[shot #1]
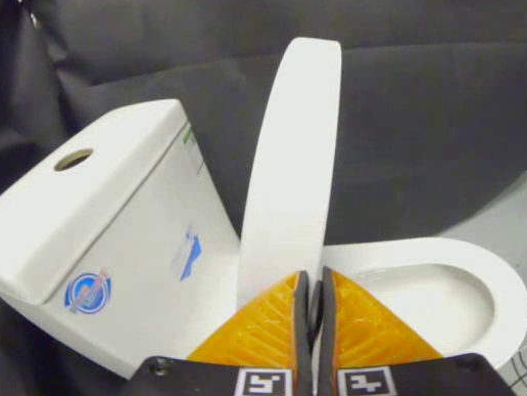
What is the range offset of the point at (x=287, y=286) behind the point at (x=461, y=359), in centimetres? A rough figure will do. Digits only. 6
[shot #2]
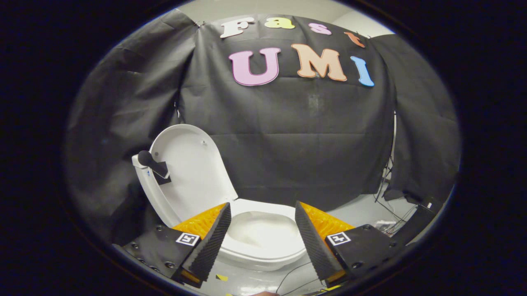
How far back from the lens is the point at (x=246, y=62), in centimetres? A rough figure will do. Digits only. 60
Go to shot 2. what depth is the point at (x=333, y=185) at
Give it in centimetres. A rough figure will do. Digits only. 78
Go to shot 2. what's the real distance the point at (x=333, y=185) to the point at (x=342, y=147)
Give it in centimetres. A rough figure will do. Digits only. 29
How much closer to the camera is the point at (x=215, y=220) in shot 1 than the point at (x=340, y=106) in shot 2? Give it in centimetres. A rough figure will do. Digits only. 17
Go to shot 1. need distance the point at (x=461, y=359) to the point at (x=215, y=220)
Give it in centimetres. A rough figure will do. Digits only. 43
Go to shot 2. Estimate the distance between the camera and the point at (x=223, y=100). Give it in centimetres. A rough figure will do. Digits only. 69
